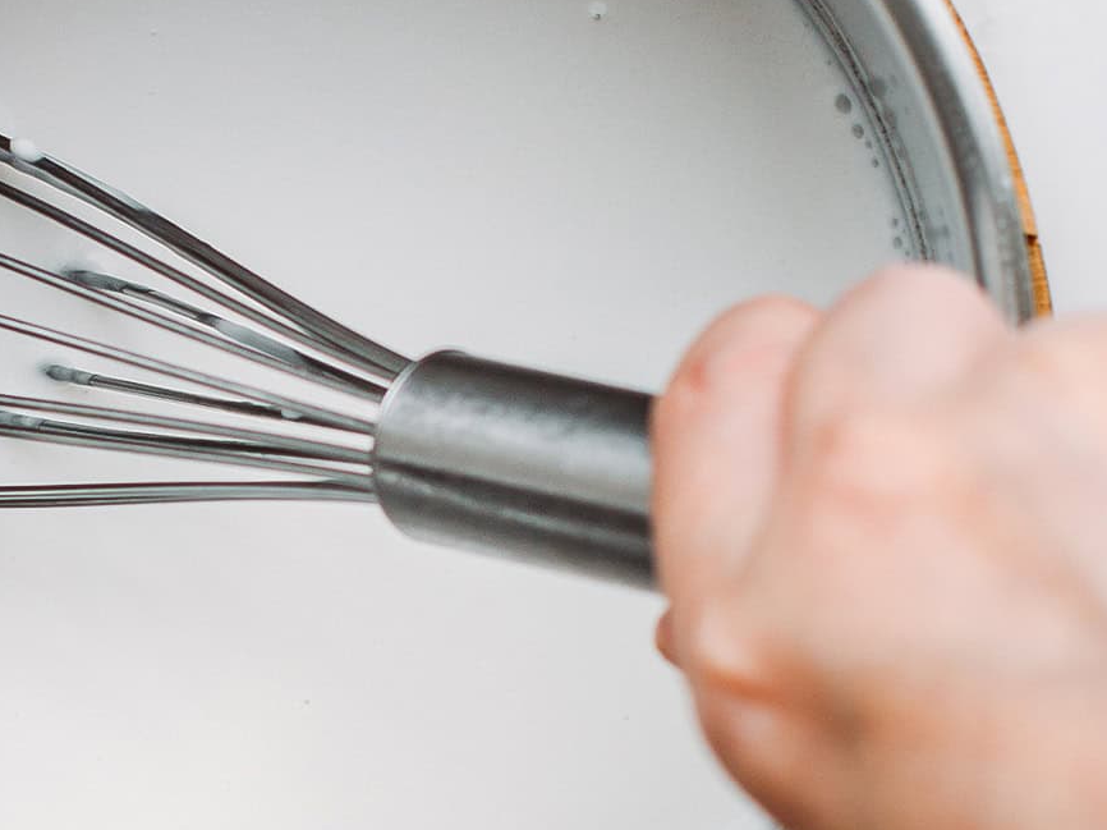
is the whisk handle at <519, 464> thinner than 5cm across yes
